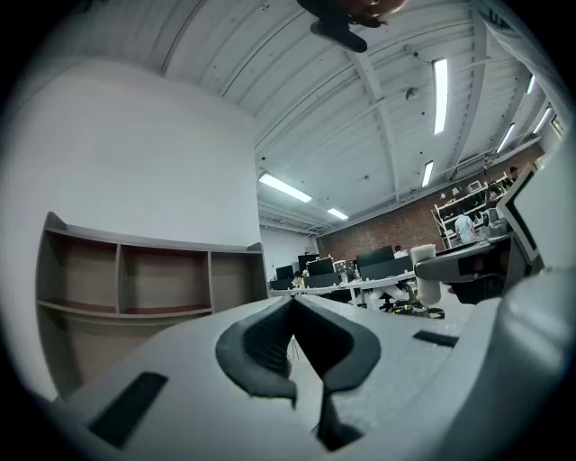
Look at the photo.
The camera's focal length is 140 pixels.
- I need to know which is nearer the camera, the spot at column 391, row 137 or the spot at column 273, row 197.
= spot at column 391, row 137
- I need to know which is nearer the camera, the spot at column 247, row 184 or the spot at column 289, row 144.
= spot at column 247, row 184
- I need to know which is nearer the camera, the spot at column 400, row 173 or the spot at column 227, row 114.
= spot at column 227, row 114
- Camera-to-spot at column 242, row 107 range in meters? Digits only.
= 1.29
- How far is the spot at column 391, row 137 from the spot at column 289, row 144 in meters? Digits only.
= 1.89
